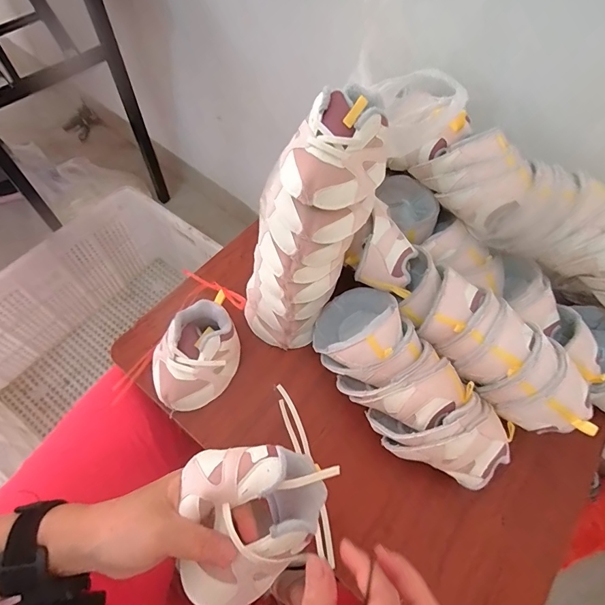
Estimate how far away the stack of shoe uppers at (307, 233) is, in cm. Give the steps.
Edge pixels: (368, 91), (254, 334)
Physical size ≈ 30.8 cm
Apparent size = √((368 - 254)² + (334 - 91)²) = 268 px
Focal length ≈ 380 px
Depth = focal length × physical size / apparent size = 380 × 30.8 / 268 = 43.7 cm
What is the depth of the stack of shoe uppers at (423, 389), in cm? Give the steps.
Edge pixels: (327, 303), (489, 483)
Physical size ≈ 28.6 cm
Apparent size = √((489 - 327)² + (483 - 303)²) = 242 px
Depth = focal length × physical size / apparent size = 380 × 28.6 / 242 = 44.9 cm
